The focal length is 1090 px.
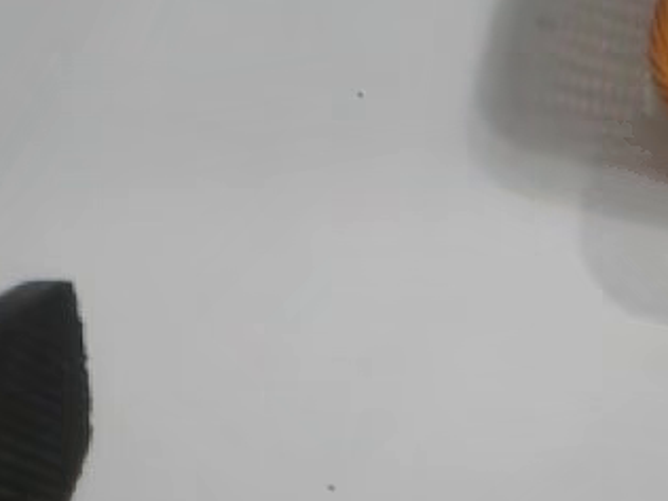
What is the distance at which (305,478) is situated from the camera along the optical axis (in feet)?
1.404

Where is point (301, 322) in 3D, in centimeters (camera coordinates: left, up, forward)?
(1.3, -2.9, 45.6)

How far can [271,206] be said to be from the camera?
481mm

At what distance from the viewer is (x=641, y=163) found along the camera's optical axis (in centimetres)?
47.9

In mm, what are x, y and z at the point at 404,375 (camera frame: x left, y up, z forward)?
(-29, -49, 443)

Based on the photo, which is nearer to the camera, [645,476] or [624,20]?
[645,476]

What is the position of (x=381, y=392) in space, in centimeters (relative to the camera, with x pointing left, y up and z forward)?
(-1.9, -5.5, 44.1)

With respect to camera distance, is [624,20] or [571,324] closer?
[571,324]

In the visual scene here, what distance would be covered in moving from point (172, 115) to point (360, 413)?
165 millimetres

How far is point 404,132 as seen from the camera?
49.5cm

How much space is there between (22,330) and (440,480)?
0.328 m

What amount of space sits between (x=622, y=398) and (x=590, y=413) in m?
0.014

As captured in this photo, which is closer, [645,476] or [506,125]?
[645,476]

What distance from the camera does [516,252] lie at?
0.464 meters

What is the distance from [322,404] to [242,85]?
6.25 inches

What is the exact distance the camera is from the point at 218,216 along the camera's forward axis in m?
0.481

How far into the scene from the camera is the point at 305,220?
0.477m

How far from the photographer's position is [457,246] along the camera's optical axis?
467 millimetres

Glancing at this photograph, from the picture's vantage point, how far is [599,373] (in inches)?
17.24

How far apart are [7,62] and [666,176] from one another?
0.308 metres

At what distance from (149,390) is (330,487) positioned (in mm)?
81
